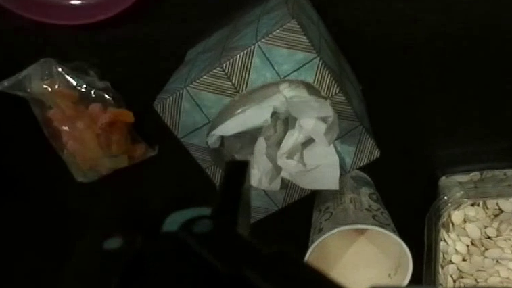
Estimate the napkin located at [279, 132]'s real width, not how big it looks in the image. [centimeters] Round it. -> 8 centimeters
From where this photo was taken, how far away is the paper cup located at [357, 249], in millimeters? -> 476 millimeters
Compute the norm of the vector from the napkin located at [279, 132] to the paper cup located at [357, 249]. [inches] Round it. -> 8 inches
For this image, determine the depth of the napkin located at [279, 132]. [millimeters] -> 308 millimeters
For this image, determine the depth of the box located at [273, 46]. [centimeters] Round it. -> 30 centimeters
